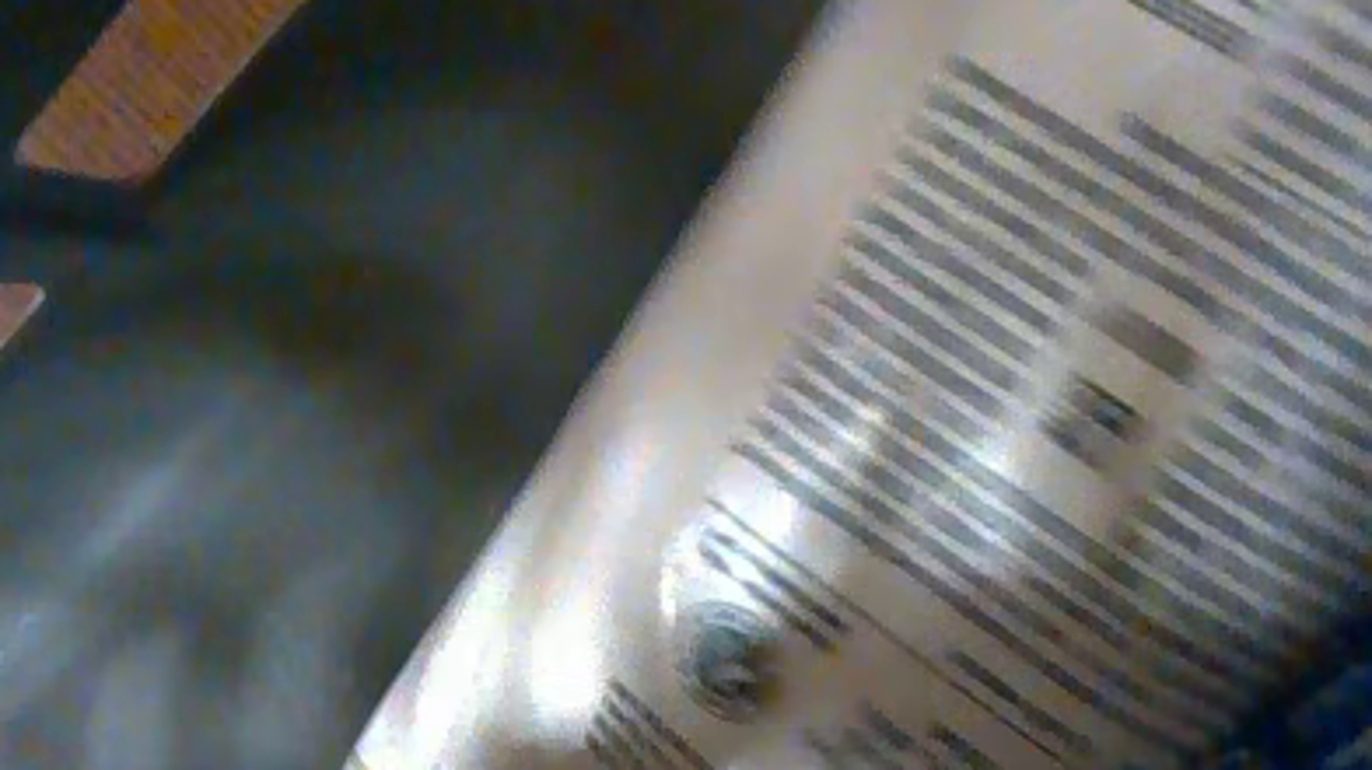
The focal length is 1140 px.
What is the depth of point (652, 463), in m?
0.076
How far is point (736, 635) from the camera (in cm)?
7.4
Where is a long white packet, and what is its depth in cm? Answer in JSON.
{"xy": [1219, 145], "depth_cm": 6.5}
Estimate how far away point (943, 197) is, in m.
0.069
